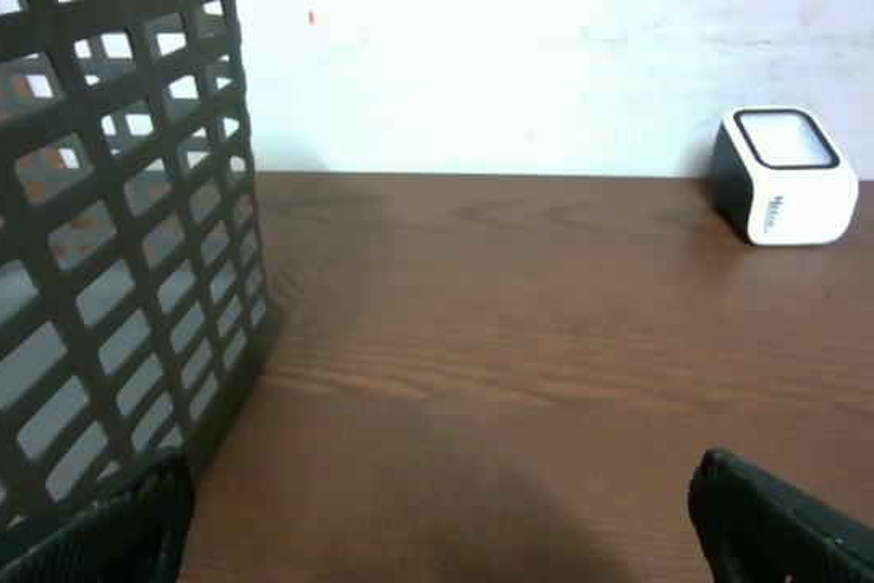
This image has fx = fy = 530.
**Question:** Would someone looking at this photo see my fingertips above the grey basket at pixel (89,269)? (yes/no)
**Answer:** No.

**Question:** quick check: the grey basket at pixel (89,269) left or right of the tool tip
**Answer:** left

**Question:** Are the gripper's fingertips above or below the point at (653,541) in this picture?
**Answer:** Above.

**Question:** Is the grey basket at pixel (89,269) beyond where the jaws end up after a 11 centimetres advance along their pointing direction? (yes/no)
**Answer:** No.

